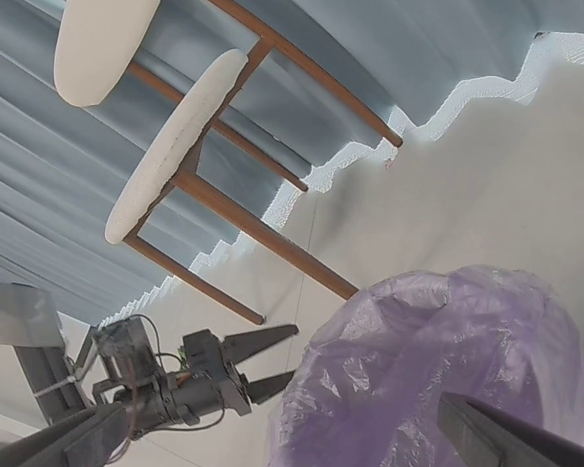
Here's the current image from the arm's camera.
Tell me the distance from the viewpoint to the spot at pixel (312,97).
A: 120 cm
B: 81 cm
B
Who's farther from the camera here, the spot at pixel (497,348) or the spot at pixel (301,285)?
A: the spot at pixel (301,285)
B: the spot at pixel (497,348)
A
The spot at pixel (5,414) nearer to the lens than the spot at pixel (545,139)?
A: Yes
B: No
B
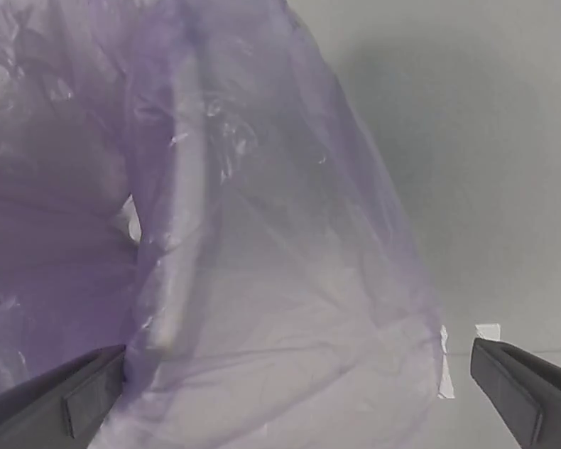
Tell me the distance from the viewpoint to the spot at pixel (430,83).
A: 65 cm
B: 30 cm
B
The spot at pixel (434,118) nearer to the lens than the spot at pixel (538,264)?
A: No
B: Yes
A
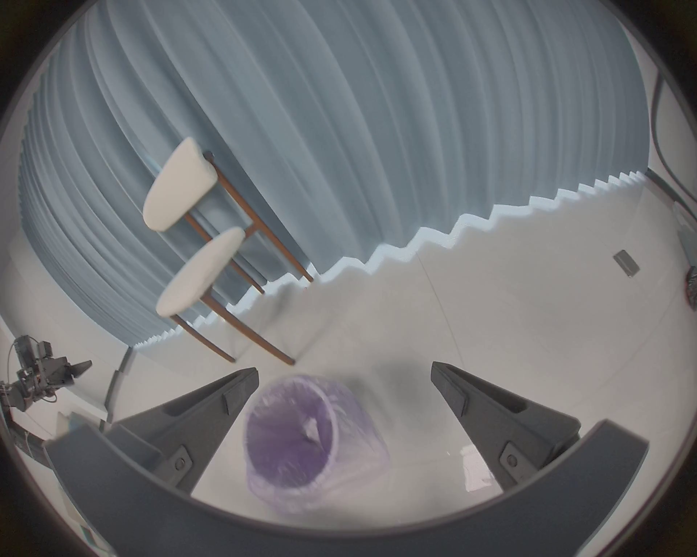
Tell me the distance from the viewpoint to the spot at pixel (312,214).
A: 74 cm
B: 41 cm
A
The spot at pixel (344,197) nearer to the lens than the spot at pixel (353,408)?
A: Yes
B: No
B
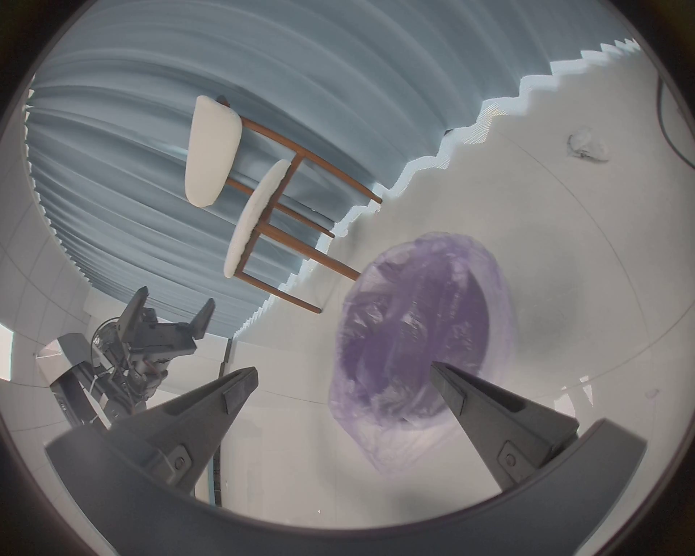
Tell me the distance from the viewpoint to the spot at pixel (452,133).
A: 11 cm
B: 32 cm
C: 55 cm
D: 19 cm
C
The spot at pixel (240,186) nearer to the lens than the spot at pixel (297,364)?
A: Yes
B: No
A
